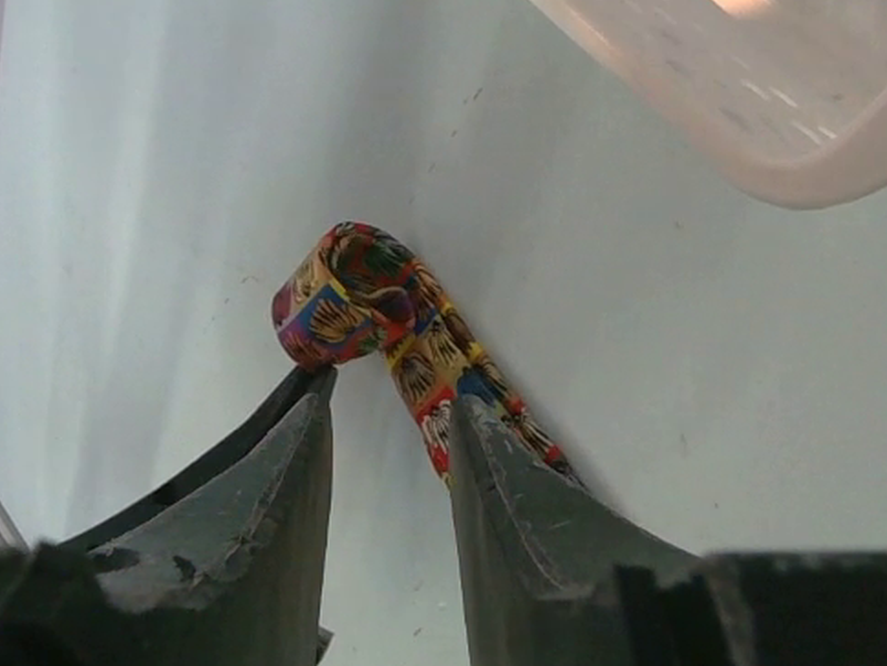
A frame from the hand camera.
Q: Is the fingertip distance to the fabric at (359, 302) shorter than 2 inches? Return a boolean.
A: false
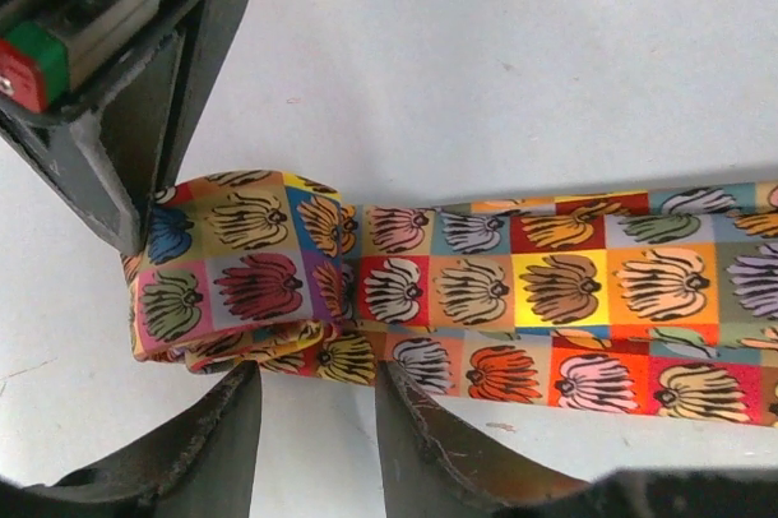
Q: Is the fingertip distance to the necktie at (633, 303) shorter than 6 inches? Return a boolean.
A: true
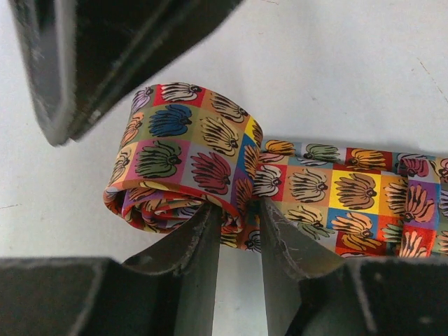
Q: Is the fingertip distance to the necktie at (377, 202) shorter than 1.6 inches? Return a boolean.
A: false
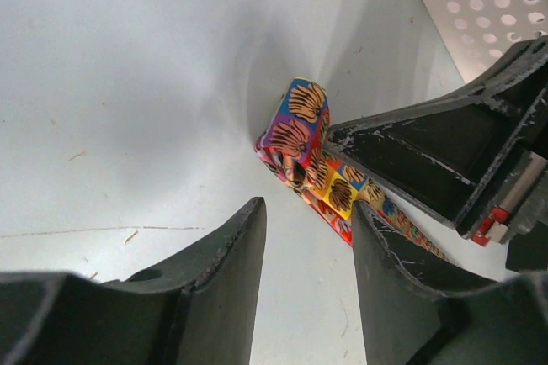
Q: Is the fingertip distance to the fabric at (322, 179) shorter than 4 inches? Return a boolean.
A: true
